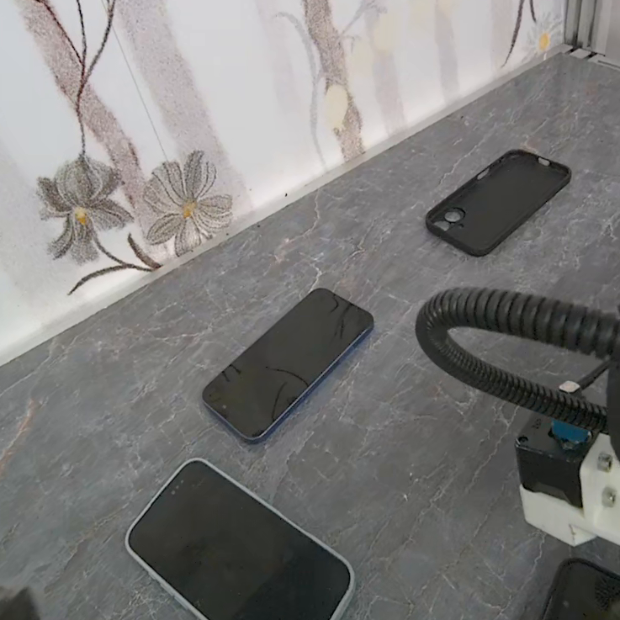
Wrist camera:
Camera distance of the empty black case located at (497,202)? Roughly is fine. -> Maybe 56 cm.
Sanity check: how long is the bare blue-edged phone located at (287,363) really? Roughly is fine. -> I make the bare blue-edged phone located at (287,363) about 15 cm.
